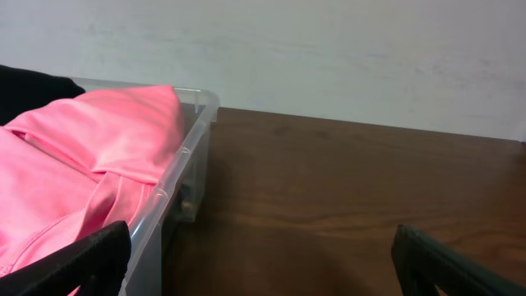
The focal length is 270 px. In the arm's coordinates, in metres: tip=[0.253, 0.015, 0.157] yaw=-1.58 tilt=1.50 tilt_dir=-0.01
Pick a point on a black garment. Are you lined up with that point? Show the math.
Black garment: at (31, 89)
Going straight down, the gripper lands: below the picture
Gap right in the picture: about -0.210 m
Gap up in the picture: about 0.166 m
Picture right, in the arm's axes = (cos(yaw), sin(yaw)) = (cos(-1.58), sin(-1.58)) = (-0.009, -1.000)
Picture up, in the arm's axes = (-sin(yaw), cos(yaw)) = (1.000, -0.009)
Move = gap right * picture right + gap up * picture up = -0.210 * (-0.009, -1.000) + 0.166 * (1.000, -0.009) = (0.168, 0.209) m
Goal = tip + move = (0.253, 0.015) + (0.168, 0.209) = (0.421, 0.224) m
Length of the move = sqrt(0.168^2 + 0.209^2) = 0.268 m
Lined up (within 0.02 m)? 0.268 >= 0.02, so no
